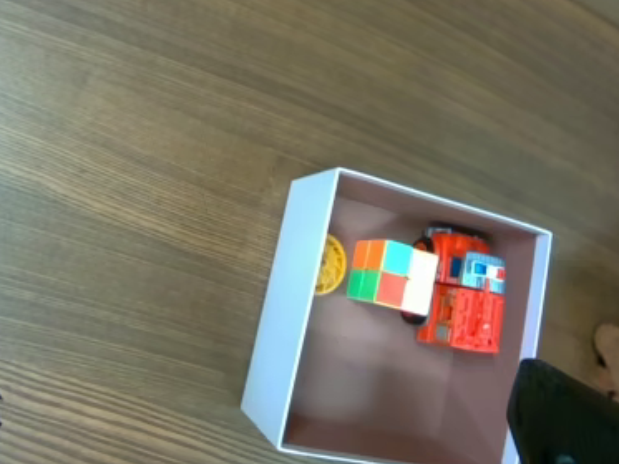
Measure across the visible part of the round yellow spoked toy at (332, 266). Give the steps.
Real size ≈ 4.3 cm
Edge pixels: (327, 293), (338, 243)
Apparent size = √((338 - 327)² + (293 - 243)²) = 51 px
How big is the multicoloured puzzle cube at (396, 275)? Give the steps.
Real size ≈ 6.5 cm
Edge pixels: (353, 265), (434, 284)
Apparent size = √((434 - 353)² + (284 - 265)²) = 83 px
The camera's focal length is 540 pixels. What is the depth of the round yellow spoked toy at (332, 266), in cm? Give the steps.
Depth = focal length × real size / apparent size = 540 × 4.3 / 51 = 45.5 cm
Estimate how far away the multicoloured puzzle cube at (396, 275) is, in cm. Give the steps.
Depth = focal length × real size / apparent size = 540 × 6.5 / 83 = 42.3 cm
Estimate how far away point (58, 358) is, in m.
0.393
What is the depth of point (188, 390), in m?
0.417
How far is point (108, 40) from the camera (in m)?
0.424
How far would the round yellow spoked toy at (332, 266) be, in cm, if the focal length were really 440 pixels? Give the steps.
Depth = focal length × real size / apparent size = 440 × 4.3 / 51 = 37.1 cm
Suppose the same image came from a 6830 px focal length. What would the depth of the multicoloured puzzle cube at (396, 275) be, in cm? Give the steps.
Depth = focal length × real size / apparent size = 6830 × 6.5 / 83 = 534.9 cm
